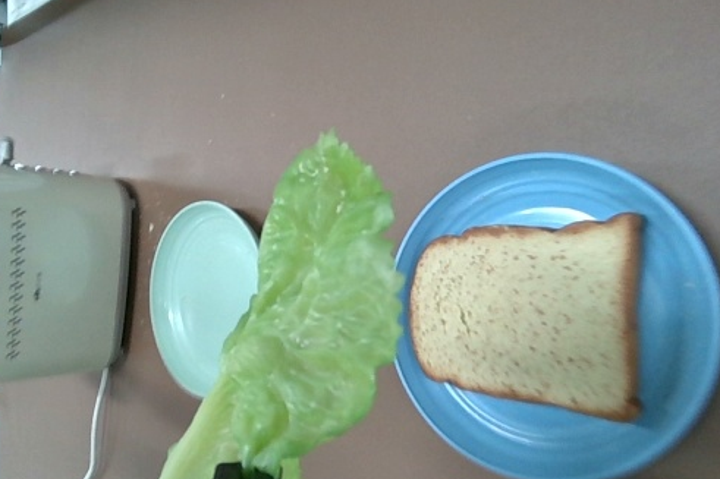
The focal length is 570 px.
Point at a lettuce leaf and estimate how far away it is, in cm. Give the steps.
Position in the image: (311, 340)
Edges: (235, 328), (375, 384)
Size in pixels = sqrt((375 - 235)**2 + (384 - 328)**2) = 151 px
Physical size ~ 4.1 cm
Depth = focal length * physical size / size in pixels = 570 * 4.1 / 151 = 15.5 cm
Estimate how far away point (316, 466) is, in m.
0.505
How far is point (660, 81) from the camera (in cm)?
31.0
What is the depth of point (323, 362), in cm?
14.5
